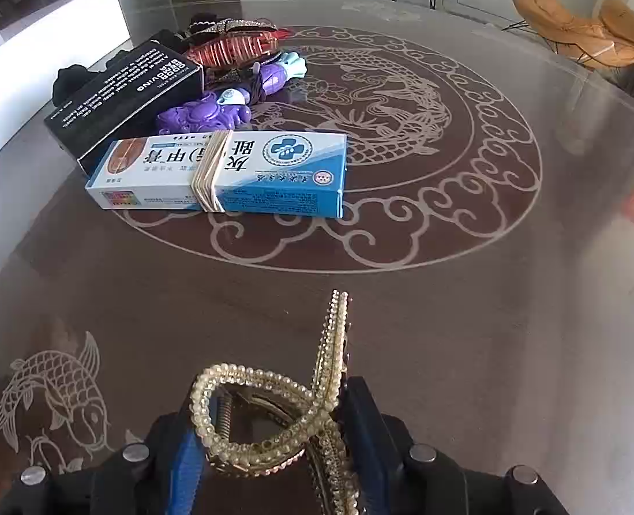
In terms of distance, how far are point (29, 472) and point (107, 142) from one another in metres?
0.195

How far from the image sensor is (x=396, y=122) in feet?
0.755

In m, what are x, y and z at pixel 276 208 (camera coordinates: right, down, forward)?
(-0.020, -0.024, 0.173)

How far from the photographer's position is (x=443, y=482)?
63mm

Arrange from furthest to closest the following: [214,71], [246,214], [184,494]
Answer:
[214,71], [246,214], [184,494]

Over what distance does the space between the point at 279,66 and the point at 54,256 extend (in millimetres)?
205

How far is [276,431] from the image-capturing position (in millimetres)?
120

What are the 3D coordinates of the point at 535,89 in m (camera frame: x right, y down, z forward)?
(0.233, -0.180, 0.291)

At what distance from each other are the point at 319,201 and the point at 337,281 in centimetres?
3.8

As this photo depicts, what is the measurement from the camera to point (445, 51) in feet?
1.058

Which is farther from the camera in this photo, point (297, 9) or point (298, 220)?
point (297, 9)

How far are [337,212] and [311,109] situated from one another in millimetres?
108

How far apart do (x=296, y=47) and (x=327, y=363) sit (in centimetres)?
31.9

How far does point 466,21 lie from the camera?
41.4cm

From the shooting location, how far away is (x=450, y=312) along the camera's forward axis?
0.492 feet

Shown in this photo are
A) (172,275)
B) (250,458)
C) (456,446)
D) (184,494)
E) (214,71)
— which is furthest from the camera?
(214,71)

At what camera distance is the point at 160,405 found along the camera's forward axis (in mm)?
124

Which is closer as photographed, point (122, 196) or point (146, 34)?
point (122, 196)

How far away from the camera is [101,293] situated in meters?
0.154

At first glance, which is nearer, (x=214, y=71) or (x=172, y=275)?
(x=172, y=275)

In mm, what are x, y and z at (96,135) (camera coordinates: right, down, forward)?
(-136, -82, 183)

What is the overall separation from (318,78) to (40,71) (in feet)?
1.059

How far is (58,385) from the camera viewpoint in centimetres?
12.5
